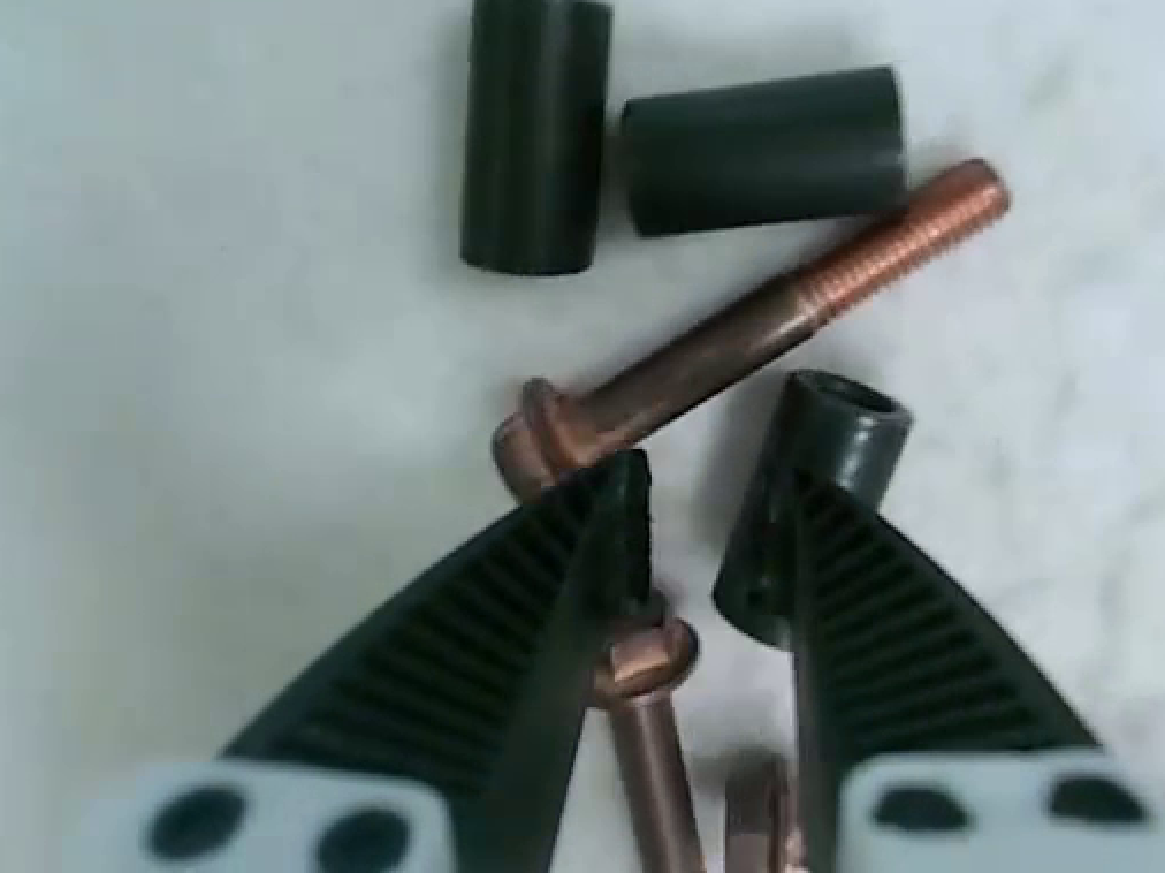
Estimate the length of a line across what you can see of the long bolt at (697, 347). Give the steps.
True size: about 7.7 cm
Edges: (495, 461), (1000, 178)
Size in the image = sqrt((1000 - 495)^2 + (461 - 178)^2) = 579 px
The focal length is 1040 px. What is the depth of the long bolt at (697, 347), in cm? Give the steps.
Depth = focal length * true size / size in the image = 1040 * 7.7 / 579 = 13.8 cm
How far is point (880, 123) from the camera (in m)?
0.12
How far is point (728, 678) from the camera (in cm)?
15.9
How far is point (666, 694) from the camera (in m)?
0.15
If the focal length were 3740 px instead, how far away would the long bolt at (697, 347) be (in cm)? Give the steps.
Depth = focal length * true size / size in the image = 3740 * 7.7 / 579 = 49.7 cm
